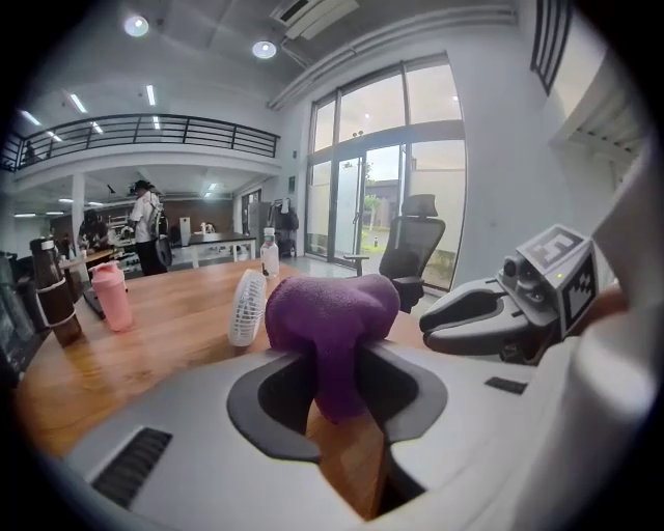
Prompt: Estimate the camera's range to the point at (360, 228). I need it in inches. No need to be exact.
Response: 122

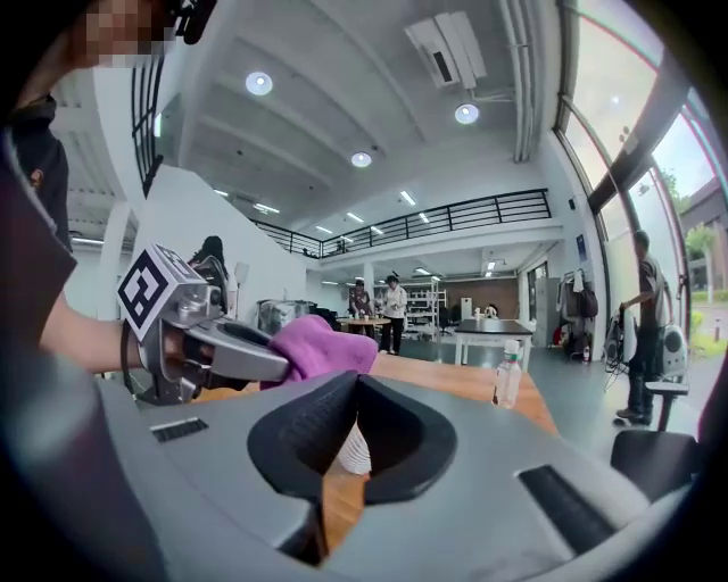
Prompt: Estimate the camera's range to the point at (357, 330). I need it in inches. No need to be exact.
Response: 118

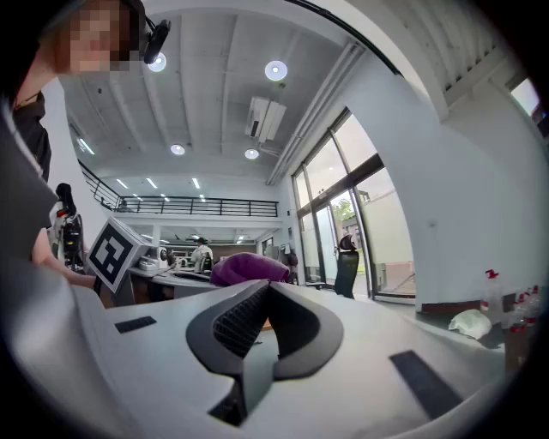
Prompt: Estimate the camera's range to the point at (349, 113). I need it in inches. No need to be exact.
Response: 96

